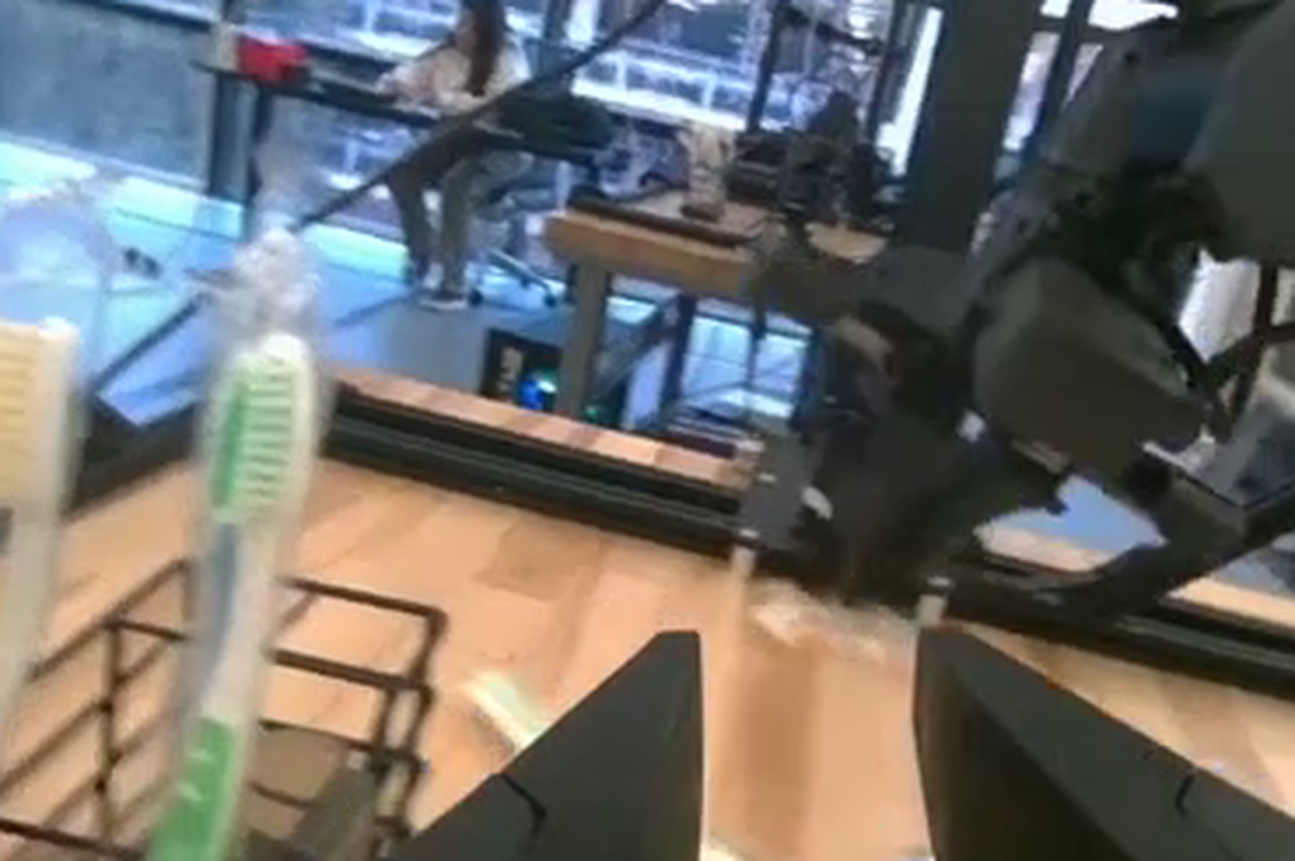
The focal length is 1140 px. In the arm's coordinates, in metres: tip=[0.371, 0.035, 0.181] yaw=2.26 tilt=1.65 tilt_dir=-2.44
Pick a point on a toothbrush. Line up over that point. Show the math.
Toothbrush: pixel (264, 432)
Spot straight below the gripper: below the image
Offset right in the image ≈ -0.081 m
Offset up in the image ≈ 0.073 m
Image right, in the arm's axes = (cos(yaw), sin(yaw)) = (cos(2.26), sin(2.26)) = (-0.636, 0.772)
Image up, in the arm's axes = (-sin(yaw), cos(yaw)) = (-0.772, -0.636)
Move = offset right * image right + offset up * image up = -0.081 * (-0.636, 0.772) + 0.073 * (-0.772, -0.636) = (-0.005, -0.109) m
Goal = tip + move = (0.371, 0.035) + (-0.005, -0.109) = (0.366, -0.074) m
Distance to move = sqrt((-0.005)^2 + (-0.109)^2) = 0.109 m
Lined up before moving (within 0.02 m)? 0.109 >= 0.02, so no
